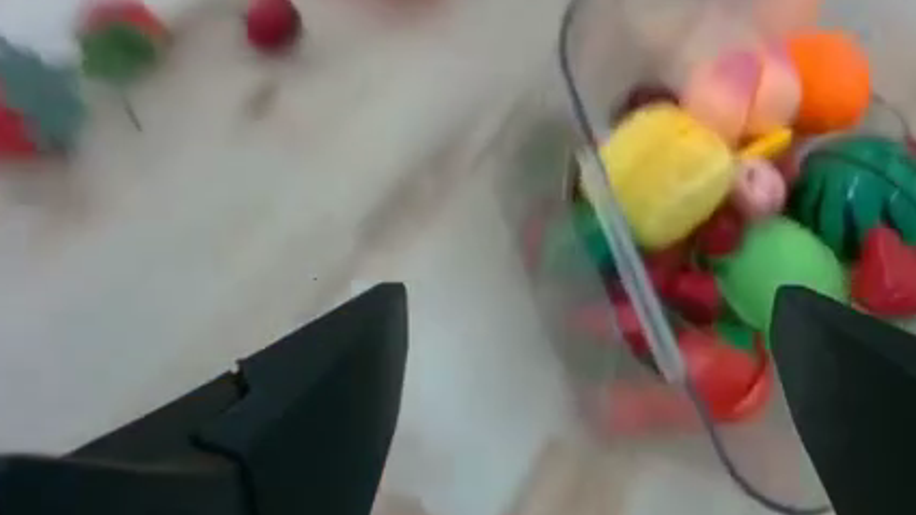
Prompt: Is the yellow fruit's width under 11 cm?
a: No b: Yes
Response: b

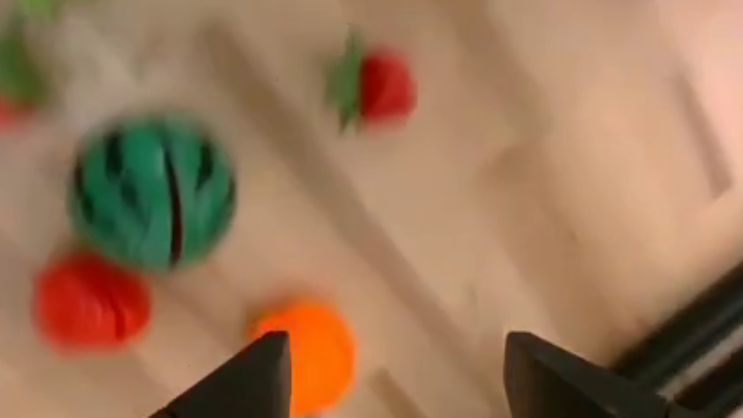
Prompt: Is the striped melon ball's width under 10 cm?
a: Yes b: No
Response: a

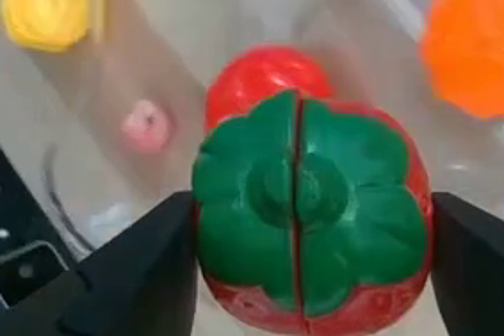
Prompt: Is the green cap's width under 2 cm?
a: No b: Yes
Response: a

